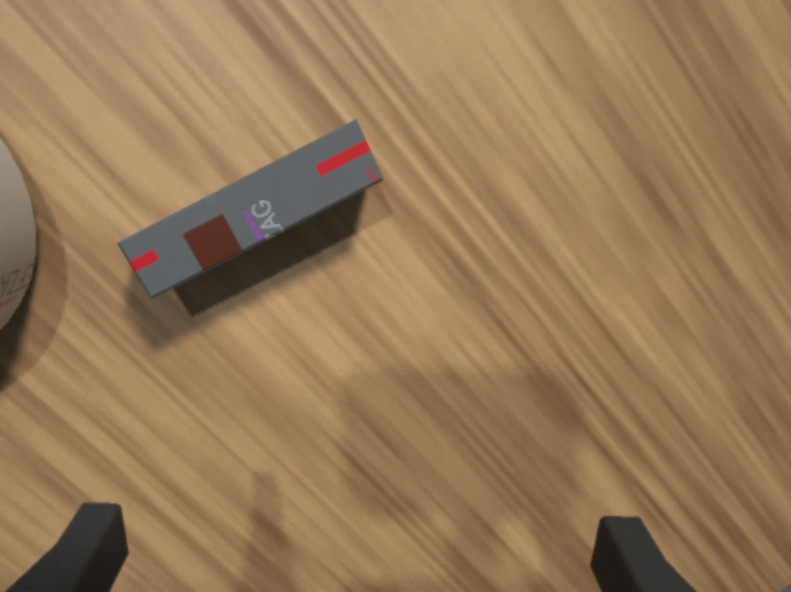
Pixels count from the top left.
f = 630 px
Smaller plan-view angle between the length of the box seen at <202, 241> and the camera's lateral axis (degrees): 25
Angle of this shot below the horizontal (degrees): 75
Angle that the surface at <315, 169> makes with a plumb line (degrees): 90
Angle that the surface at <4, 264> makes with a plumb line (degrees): 0
